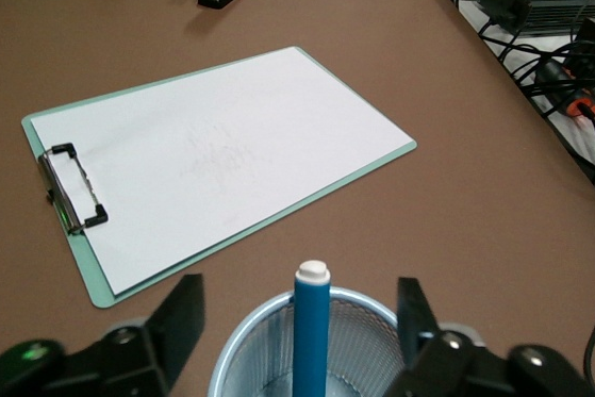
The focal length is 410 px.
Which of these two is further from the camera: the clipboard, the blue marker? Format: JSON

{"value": "clipboard"}

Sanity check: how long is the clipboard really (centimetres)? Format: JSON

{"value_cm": 31.1}

